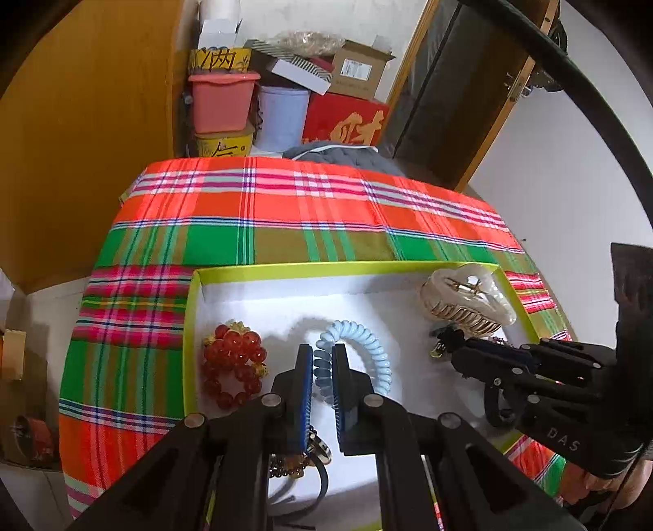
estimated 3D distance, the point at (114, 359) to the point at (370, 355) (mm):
168
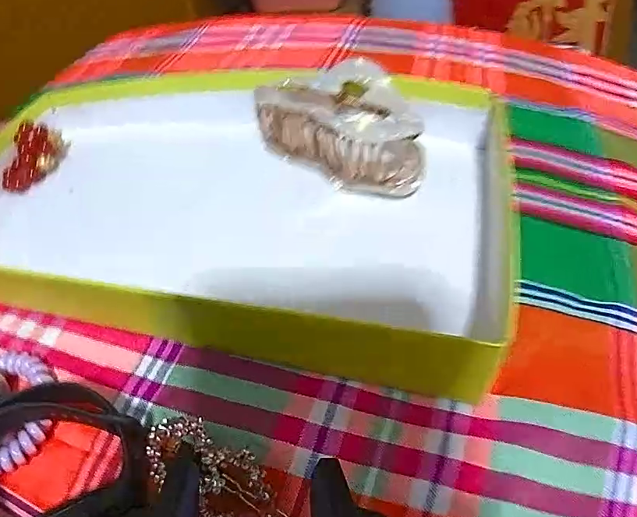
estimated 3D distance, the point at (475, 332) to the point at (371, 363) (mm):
42
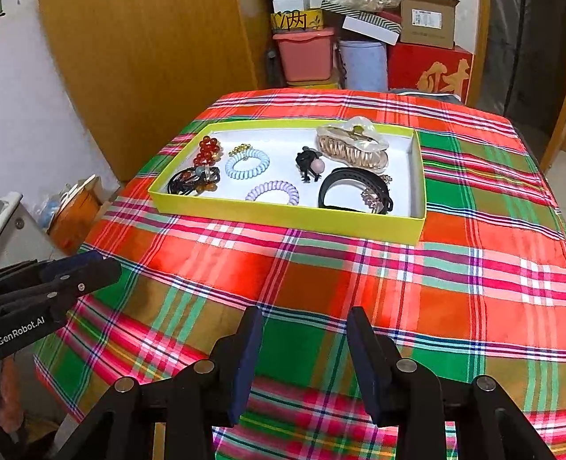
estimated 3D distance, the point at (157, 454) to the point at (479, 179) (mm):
409
